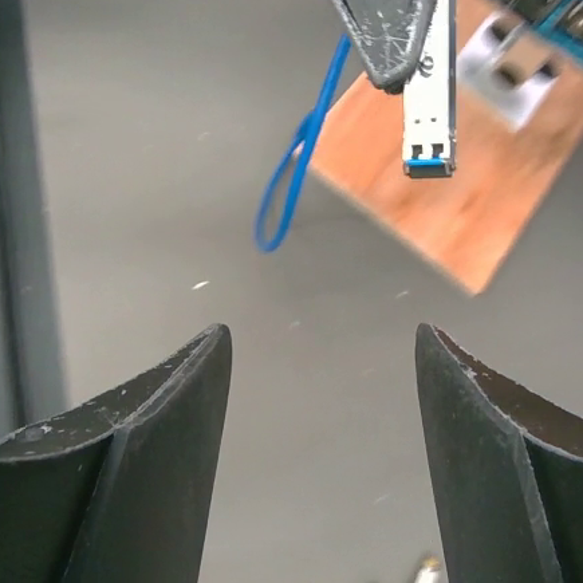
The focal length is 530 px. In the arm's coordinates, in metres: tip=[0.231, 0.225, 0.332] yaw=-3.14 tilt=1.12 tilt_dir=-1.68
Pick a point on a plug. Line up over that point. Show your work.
Plug: pixel (428, 114)
Spot straight below the gripper: (245, 372)
Offset right in the image ≈ 0.027 m
Offset up in the image ≈ 0.064 m
Image right, in the arm's axes = (cos(yaw), sin(yaw)) = (cos(-3.14), sin(-3.14)) = (-1.000, -0.002)
Image up, in the arm's axes = (-sin(yaw), cos(yaw)) = (0.002, -1.000)
Move = offset right × image right + offset up × image up = 0.027 × (-1.000, -0.002) + 0.064 × (0.002, -1.000) = (-0.027, -0.064) m
Target = tip + move = (0.231, 0.225) + (-0.027, -0.064) = (0.204, 0.161) m
Distance to move = √((-0.027)² + (-0.064)²) = 0.069 m
Lined up already (within 0.02 m)? 0.069 ≥ 0.02, so no
